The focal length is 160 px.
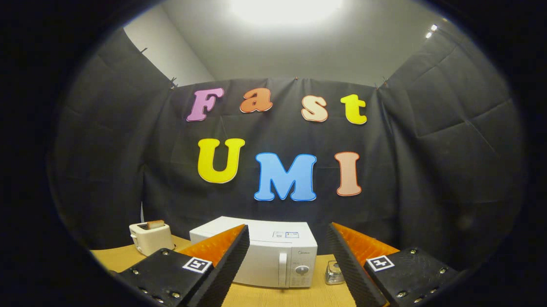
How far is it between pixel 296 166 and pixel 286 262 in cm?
61.5

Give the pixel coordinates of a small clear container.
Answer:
(334, 273)

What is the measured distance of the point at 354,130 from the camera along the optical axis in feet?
3.09

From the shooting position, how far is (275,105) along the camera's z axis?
103.9cm

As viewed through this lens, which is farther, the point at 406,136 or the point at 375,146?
the point at 375,146

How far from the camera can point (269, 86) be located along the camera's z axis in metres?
1.11

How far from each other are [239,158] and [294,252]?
2.264 ft

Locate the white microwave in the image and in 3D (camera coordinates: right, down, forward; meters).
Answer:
[261, 253], at (-0.043, 0.319, 0.364)

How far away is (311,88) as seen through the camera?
108.1 cm

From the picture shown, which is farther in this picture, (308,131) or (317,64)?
(317,64)

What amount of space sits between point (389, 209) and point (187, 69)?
117.58 inches

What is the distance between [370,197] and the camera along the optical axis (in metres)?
0.78

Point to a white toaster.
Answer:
[151,237]

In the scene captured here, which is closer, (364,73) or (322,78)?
(322,78)

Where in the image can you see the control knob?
[302, 270]

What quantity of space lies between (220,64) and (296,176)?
2673 mm

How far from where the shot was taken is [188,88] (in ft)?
3.62

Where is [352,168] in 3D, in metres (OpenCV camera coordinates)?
(0.463, 0.101, 0.862)

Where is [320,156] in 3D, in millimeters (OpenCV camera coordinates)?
(273, 20, 907)

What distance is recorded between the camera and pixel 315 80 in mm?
1112

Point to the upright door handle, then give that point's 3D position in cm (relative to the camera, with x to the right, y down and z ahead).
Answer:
(282,269), at (1.4, 37.8, 34.3)

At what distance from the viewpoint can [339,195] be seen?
32.38 inches
